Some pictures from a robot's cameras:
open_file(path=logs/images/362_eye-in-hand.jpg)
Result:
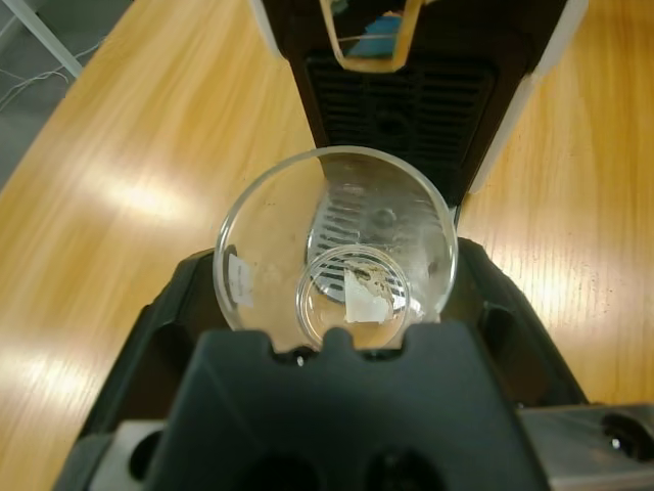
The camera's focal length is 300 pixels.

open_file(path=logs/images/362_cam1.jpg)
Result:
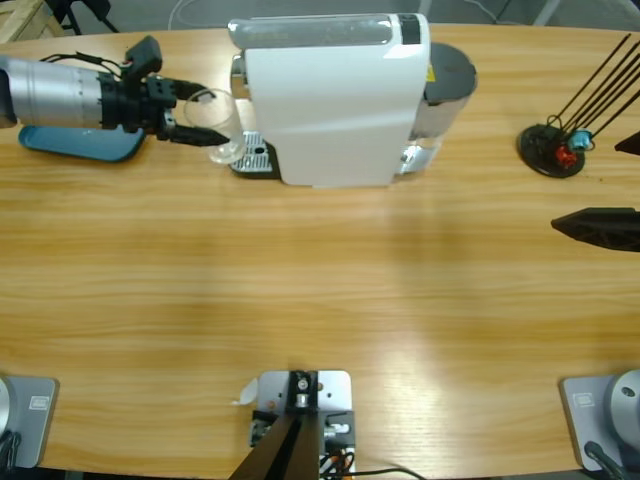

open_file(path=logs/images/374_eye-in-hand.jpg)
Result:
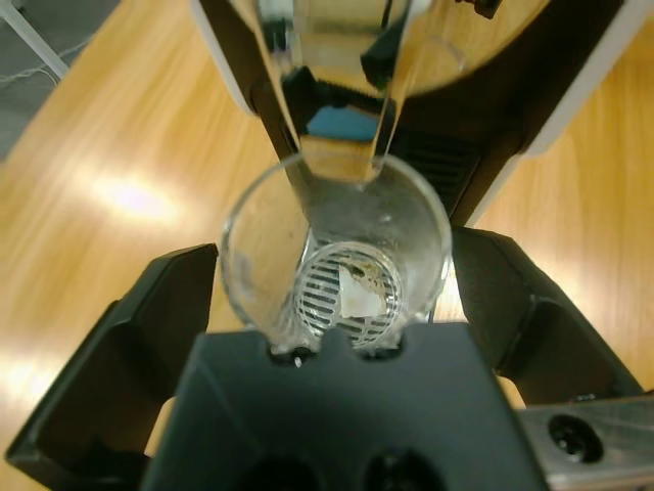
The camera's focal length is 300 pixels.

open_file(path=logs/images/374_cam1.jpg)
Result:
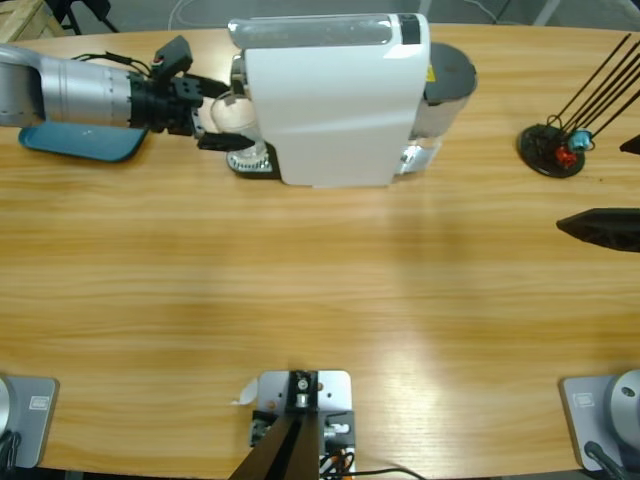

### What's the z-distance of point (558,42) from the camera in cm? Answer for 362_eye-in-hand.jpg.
Approx. 8.8 cm

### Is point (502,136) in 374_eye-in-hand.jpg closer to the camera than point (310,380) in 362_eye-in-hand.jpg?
Nope

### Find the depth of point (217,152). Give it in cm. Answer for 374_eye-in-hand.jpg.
Approx. 25.2 cm

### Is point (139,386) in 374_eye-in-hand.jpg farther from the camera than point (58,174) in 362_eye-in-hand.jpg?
Nope

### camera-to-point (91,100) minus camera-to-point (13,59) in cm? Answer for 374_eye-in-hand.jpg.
Approx. -139.2 cm

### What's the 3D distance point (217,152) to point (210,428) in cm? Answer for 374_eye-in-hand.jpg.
Approx. 25.1 cm

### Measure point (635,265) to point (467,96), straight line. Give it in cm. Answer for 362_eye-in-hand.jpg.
Approx. 15.8 cm

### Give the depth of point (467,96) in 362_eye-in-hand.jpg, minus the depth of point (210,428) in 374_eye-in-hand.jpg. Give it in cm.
6.6 cm

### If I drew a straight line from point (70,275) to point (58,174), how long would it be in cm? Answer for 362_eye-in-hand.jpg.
Approx. 11.2 cm

